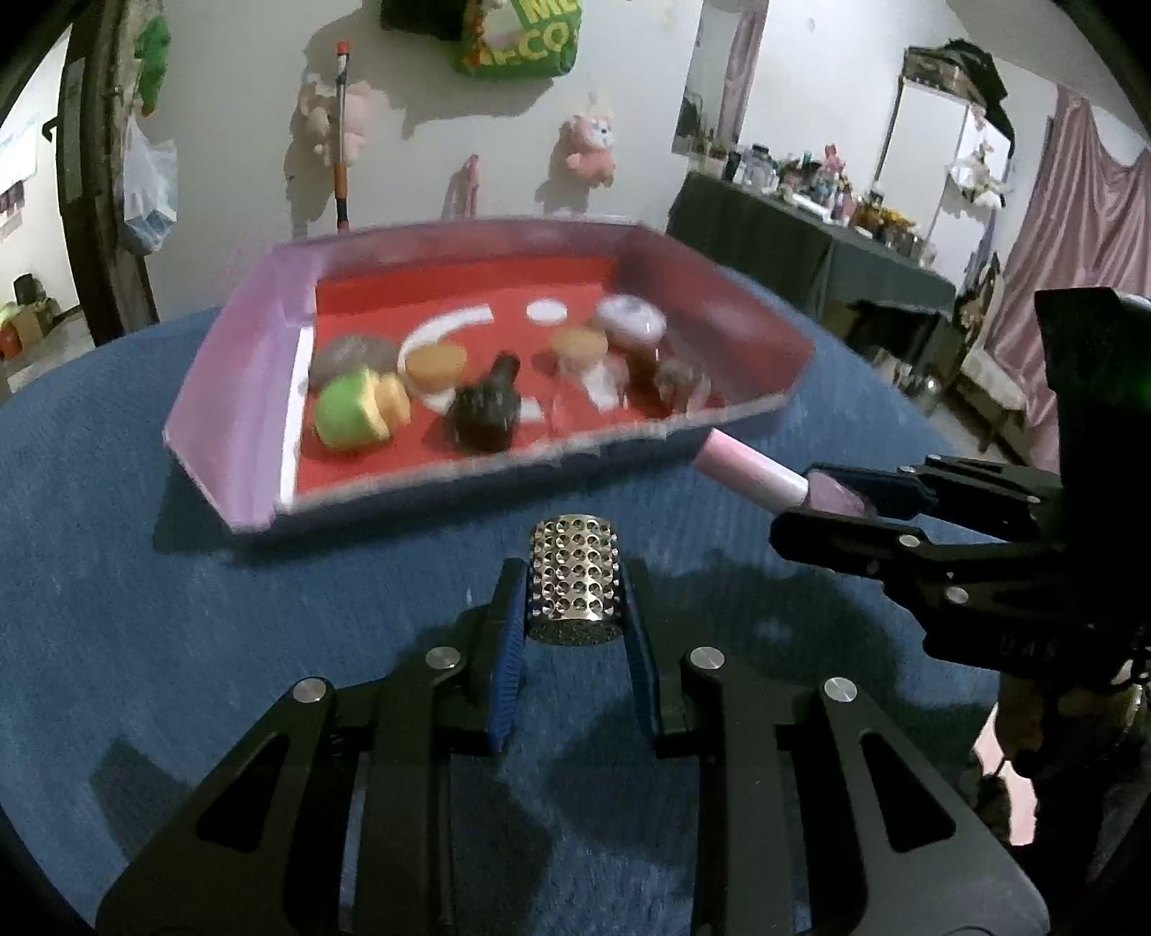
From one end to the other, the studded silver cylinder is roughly 0.036 m.
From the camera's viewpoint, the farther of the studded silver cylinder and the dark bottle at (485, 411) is the dark bottle.
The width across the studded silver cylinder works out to 0.023 m.
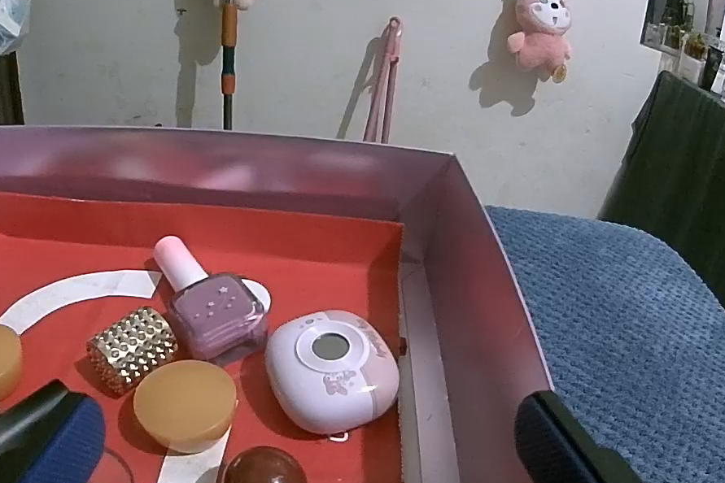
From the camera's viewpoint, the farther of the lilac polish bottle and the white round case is the lilac polish bottle.
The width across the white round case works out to 0.045 m.
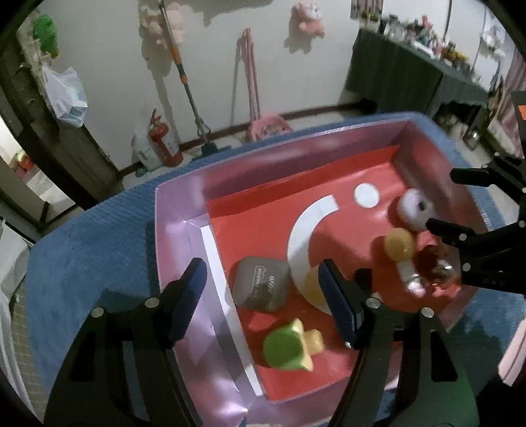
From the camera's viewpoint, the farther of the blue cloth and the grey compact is the blue cloth.
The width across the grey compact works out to 0.047 m.
